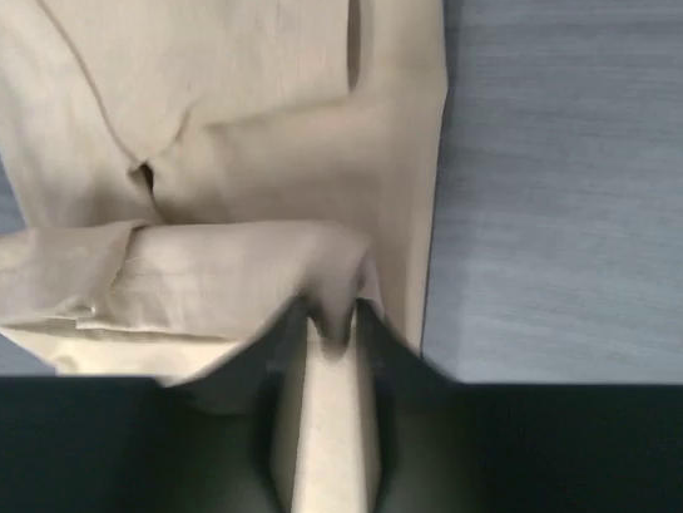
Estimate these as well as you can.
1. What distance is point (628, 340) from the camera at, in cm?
17.9 cm
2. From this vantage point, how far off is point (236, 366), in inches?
3.5 in
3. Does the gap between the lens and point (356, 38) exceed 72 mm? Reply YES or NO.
YES
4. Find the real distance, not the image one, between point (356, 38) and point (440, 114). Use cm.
3.7 cm
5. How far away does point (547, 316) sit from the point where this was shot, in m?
0.186 m
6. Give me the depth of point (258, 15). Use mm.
161 mm
